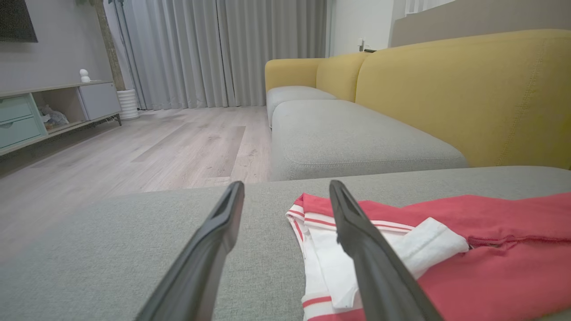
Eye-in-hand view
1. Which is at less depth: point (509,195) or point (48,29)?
point (509,195)
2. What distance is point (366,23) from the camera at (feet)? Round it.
approx. 6 ft
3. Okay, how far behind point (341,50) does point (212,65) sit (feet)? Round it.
approx. 2 ft
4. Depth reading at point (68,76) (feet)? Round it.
approx. 7 ft
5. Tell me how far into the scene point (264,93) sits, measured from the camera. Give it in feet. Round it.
approx. 11 ft
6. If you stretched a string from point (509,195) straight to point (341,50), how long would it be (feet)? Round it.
approx. 9 ft
